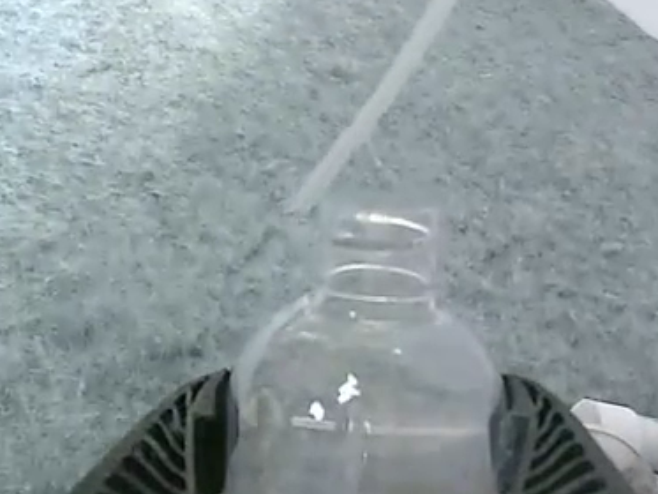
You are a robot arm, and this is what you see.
1. Need depth of point (115, 270) from the camera. No need to be exact. Say it as you would aloud.
Eleven inches.
2. How far back from the lens is point (134, 55)? No need to be exact. Say it as you would aloud.
Fifteen inches.
3. Check whether the distance from the camera to point (104, 161) exceeds 6 inches. Reply YES or NO.
YES.
